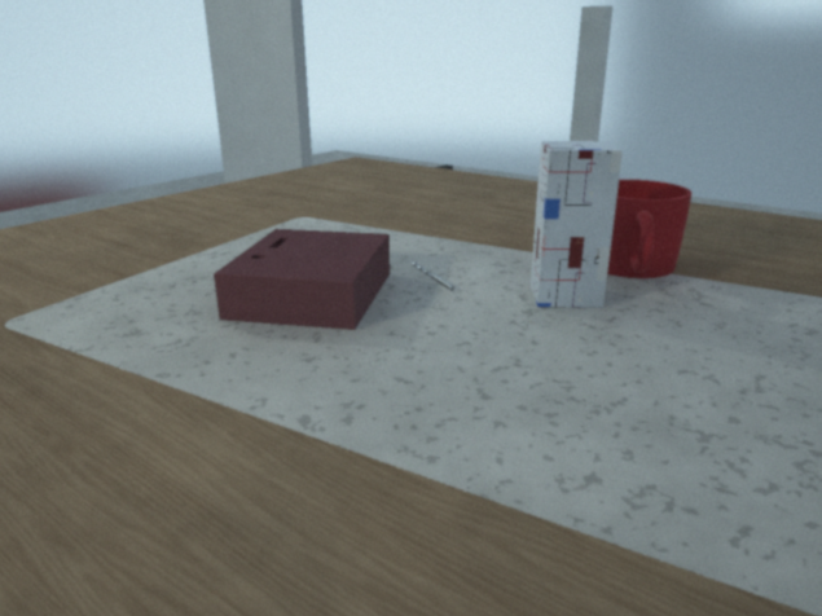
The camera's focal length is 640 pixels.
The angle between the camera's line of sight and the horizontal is 23°.
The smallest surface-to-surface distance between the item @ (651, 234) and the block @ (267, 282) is 171 mm.
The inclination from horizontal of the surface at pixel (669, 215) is 89°.
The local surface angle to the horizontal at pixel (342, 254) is 0°.
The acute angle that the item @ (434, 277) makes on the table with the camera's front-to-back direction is 26°.
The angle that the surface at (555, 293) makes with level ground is 90°.
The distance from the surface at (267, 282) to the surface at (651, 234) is 281 mm.
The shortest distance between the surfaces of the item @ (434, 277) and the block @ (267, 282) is 25 mm.
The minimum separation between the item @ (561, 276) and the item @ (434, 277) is 61 mm.
